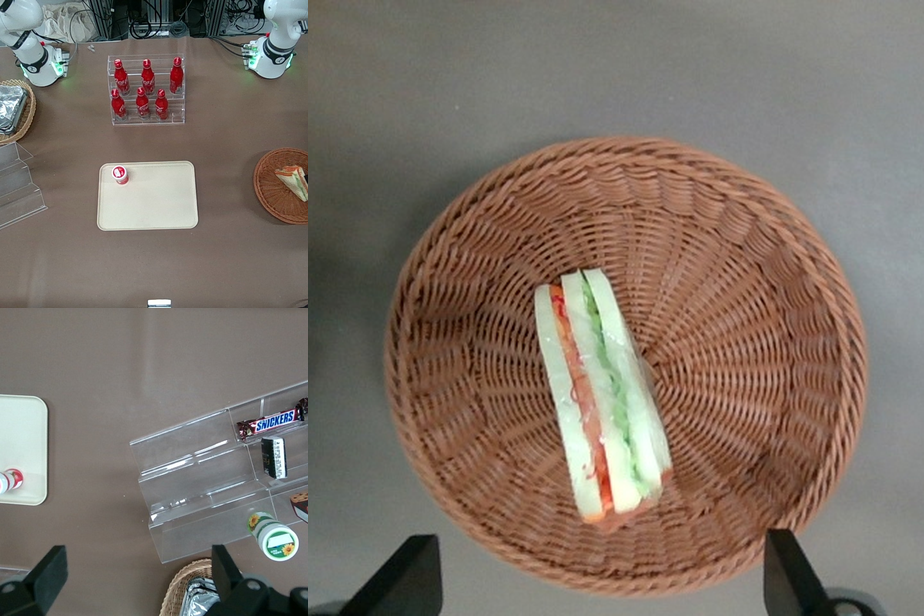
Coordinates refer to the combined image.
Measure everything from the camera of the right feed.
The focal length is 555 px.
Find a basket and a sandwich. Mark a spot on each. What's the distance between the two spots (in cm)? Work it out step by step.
Basket: at (765, 356), depth: about 37.0 cm
Sandwich: at (603, 396), depth: about 29.9 cm
Offset across the image: about 9.9 cm
Depth offset = 37.0 - 29.9 = 7.1 cm
Straight-line distance = sqrt(offset across the image^2 + depth offset^2) = sqrt(9.9^2 + 7.1^2) = 12.2 cm
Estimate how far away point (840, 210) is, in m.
0.361
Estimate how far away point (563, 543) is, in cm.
38.4
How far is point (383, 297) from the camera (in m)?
0.378
